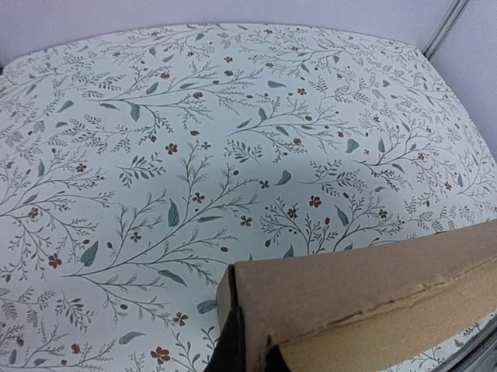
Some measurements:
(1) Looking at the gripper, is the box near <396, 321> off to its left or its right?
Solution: right
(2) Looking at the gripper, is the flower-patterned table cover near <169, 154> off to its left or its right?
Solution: left
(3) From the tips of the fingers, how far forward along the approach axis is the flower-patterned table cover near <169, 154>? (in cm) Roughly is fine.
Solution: ~26 cm
